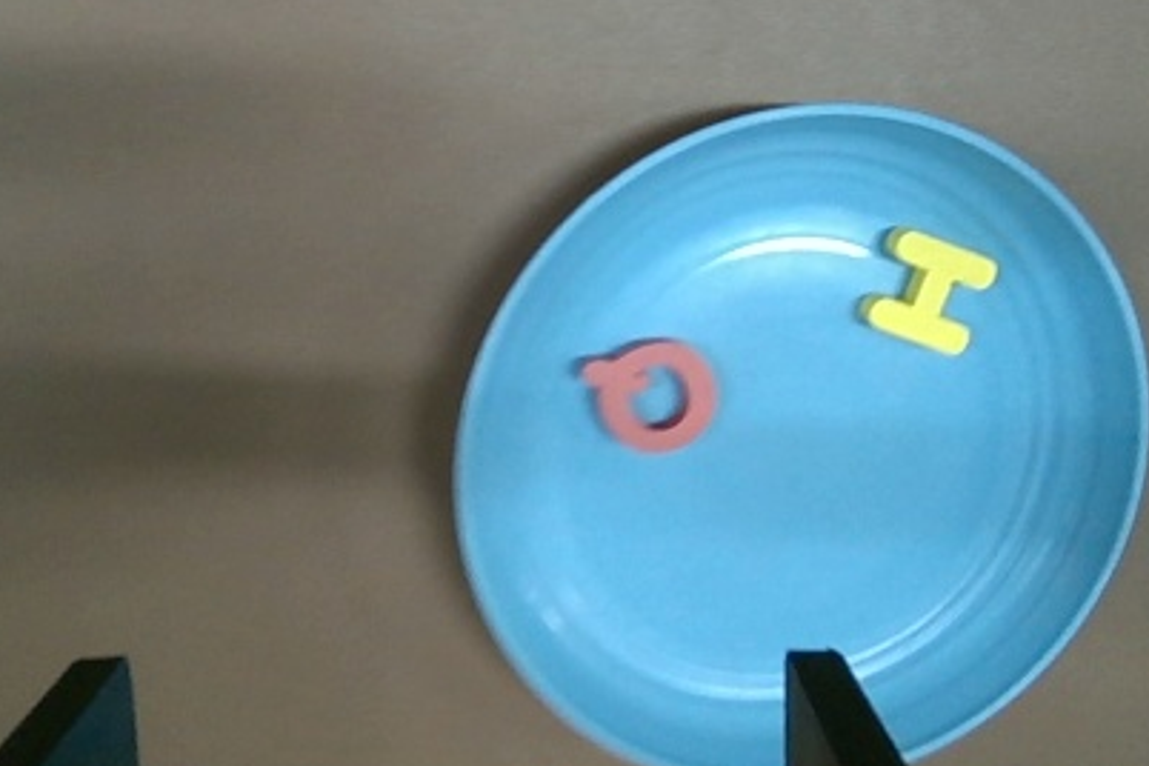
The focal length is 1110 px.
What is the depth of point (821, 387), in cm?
31.9
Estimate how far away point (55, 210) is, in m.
0.290
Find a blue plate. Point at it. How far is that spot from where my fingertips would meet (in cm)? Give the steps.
Where the fingertips would meet: pixel (462, 667), depth ≈ 16.4 cm
Blue plate: pixel (735, 453), depth ≈ 31.9 cm
Ahead = object depth − fingertip depth = 31.9 − 16.4 = 15.5 cm
Right of the fingertips ≈ 6.9 cm
Down from the fingertips ≈ -0.5 cm
Straight-line distance = √(ahead² + right² + down²) = √(15.5² + 6.9² + (-0.5)²) = 17.0 cm
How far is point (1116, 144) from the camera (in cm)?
32.2
